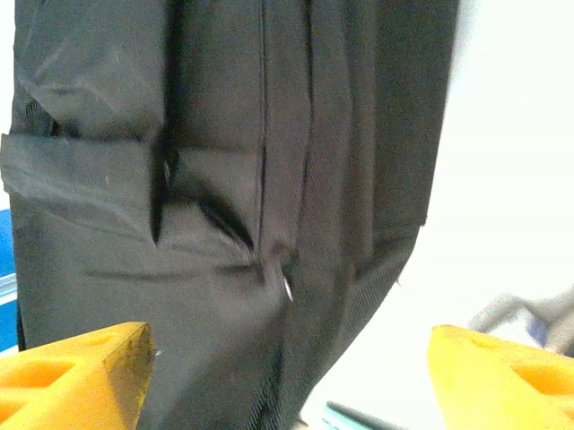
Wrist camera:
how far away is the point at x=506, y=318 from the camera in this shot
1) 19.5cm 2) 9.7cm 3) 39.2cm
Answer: 1
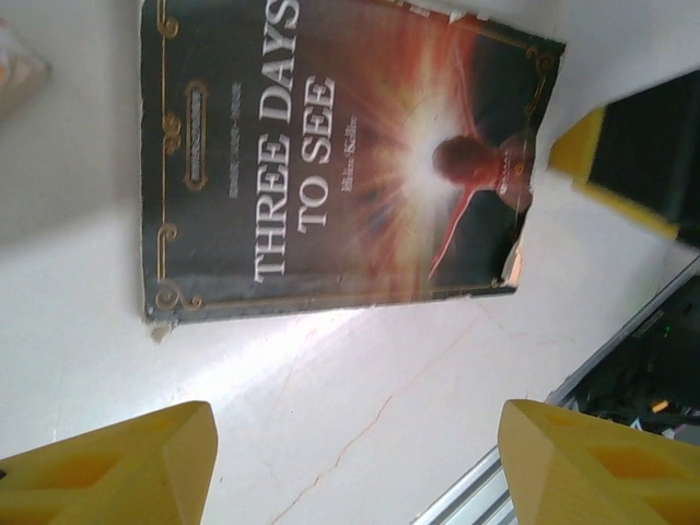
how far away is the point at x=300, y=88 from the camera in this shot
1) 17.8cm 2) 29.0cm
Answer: 1
